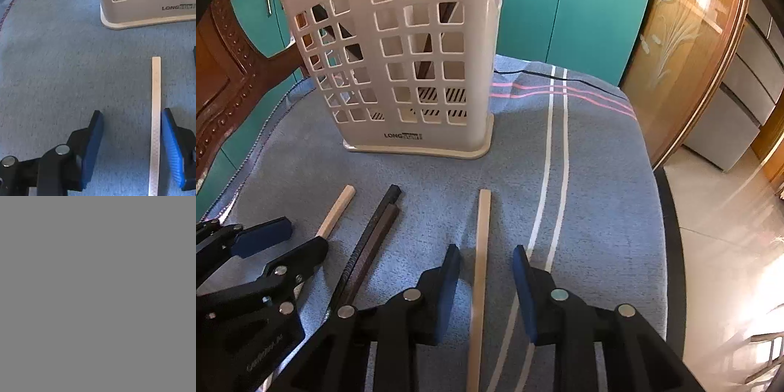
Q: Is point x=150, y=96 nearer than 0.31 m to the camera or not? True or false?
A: True
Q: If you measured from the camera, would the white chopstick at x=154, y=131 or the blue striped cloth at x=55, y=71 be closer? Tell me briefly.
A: The white chopstick, by the look of it.
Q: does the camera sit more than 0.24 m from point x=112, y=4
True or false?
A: False
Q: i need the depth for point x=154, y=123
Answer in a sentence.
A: I'd say 0.122 m.
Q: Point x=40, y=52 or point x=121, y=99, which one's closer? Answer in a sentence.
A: The nearer one is point x=121, y=99.
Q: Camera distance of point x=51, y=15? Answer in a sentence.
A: The camera is 0.167 m from point x=51, y=15.
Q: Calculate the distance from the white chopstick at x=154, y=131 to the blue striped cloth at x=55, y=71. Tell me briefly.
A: Roughly 0.089 m.
